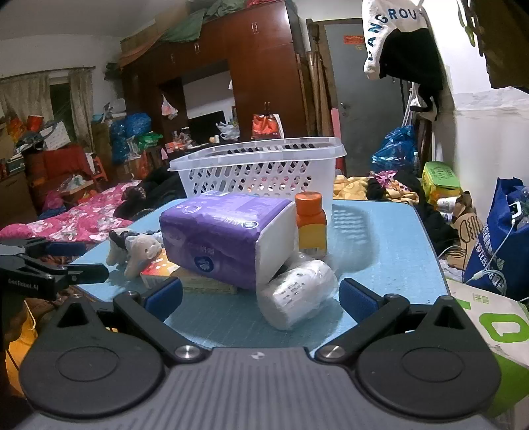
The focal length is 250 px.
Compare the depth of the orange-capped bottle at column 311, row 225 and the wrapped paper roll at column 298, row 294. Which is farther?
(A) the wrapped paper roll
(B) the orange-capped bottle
B
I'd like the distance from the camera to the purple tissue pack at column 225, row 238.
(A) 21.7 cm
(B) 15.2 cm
A
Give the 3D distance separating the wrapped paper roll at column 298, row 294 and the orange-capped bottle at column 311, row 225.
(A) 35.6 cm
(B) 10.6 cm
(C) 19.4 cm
B
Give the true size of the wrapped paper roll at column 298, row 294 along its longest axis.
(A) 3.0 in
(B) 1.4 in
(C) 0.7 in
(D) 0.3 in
A
